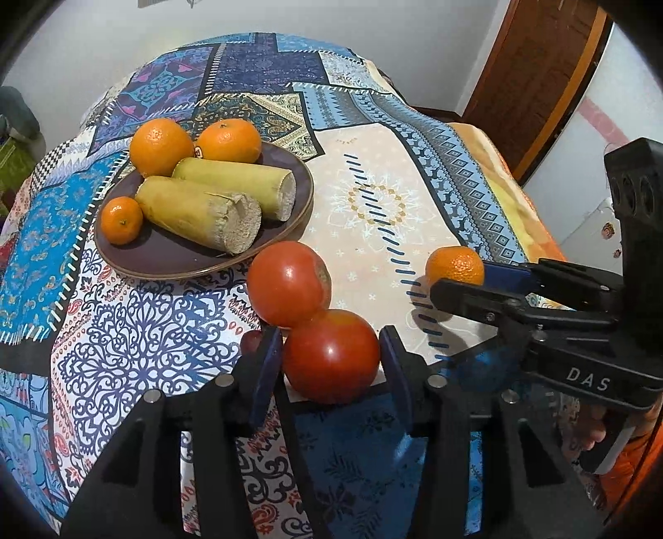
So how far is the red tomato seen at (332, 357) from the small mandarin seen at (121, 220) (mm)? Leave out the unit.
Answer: 165
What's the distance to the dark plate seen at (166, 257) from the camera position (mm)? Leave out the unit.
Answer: 147
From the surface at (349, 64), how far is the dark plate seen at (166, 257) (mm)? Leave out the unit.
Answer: 533
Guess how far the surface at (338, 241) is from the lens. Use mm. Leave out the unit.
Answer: 193
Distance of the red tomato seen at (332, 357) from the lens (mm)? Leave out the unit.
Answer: 101
